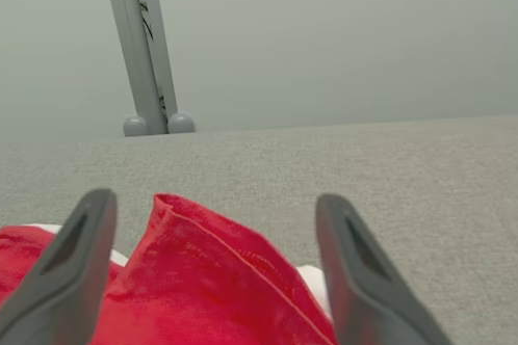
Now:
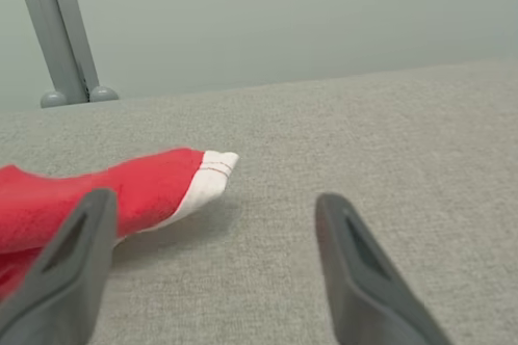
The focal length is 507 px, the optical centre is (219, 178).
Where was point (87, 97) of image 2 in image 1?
[165, 122]
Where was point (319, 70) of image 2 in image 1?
[386, 107]
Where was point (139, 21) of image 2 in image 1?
[220, 56]
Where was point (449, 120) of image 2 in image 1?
out of view
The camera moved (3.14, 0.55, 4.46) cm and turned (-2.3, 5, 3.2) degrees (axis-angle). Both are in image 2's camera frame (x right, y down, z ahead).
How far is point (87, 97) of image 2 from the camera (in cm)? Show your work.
Match in image 1: (165, 122)
Lens distortion: small
Without the rotation = (165, 122) rotated by (2.3, -5, -3.2) degrees = (116, 105)
Shift in x = 116 − 87 = 29 px
Pixels from centre = 116 − 219 = -103 px
Depth = (focal length × move right − pixels from centre × move ahead) / shift = (507 × 3.14 − (-103) × 4.46) / 29 = (1591.98 − (-459.38)) / 29 = 2051.36 / 29 = 70.7 cm
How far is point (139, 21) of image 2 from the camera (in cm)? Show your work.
Match in image 1: (220, 56)
Lens distortion: small
Without the rotation = (220, 56) rotated by (2.3, -5, -3.2) degrees = (168, 35)
Shift in x = 168 − 139 = 29 px
Pixels from centre = 168 − 219 = -51 px
Depth = (focal length × move right − pixels from centre × move ahead) / shift = (507 × 3.14 − (-51) × 4.46) / 29 = (1591.98 − (-227.46)) / 29 = 1819.44 / 29 = 62.7 cm
